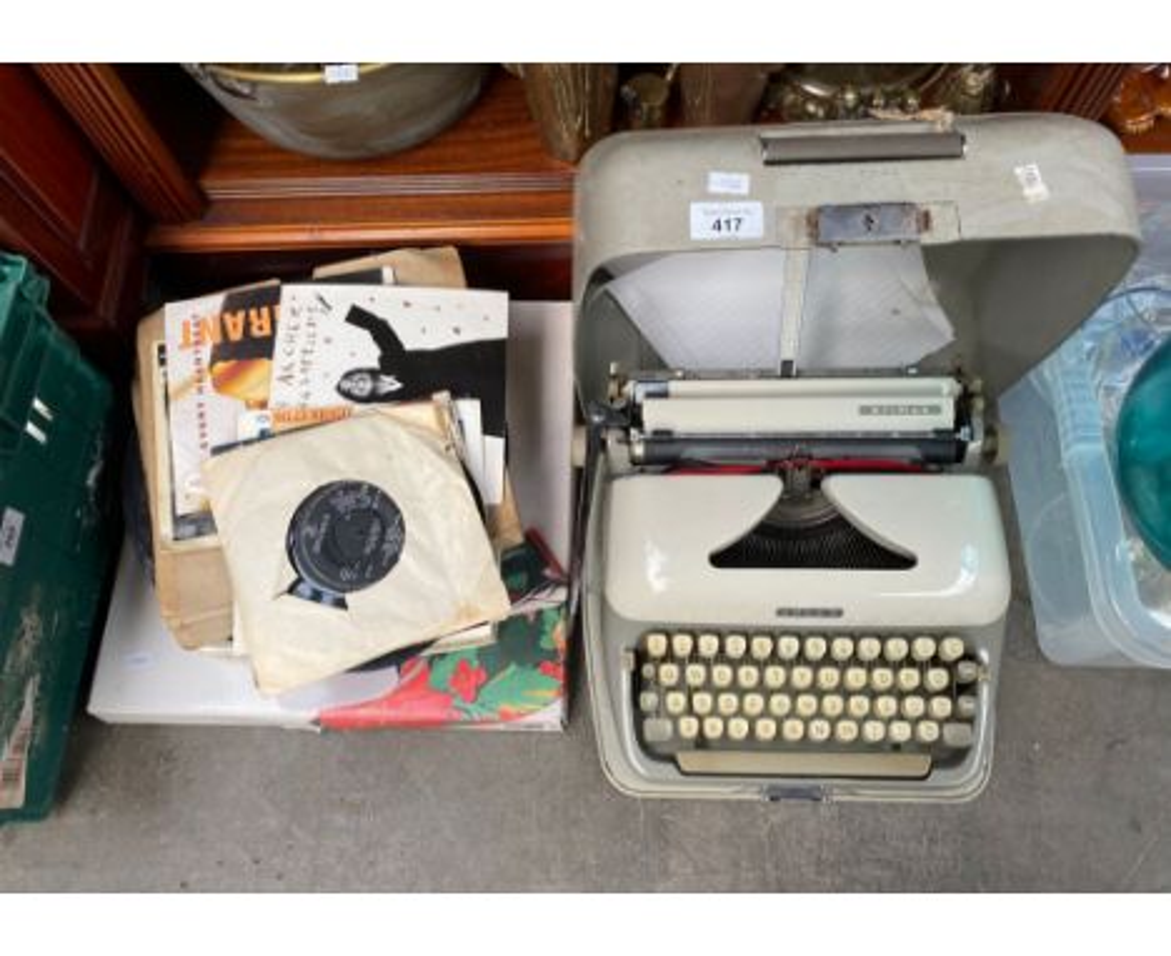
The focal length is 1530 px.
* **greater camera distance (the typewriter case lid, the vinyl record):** vinyl record
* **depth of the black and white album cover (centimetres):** 113.5
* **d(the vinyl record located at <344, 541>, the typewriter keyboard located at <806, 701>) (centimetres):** 34.6
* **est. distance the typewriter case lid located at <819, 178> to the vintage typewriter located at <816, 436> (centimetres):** 18.4
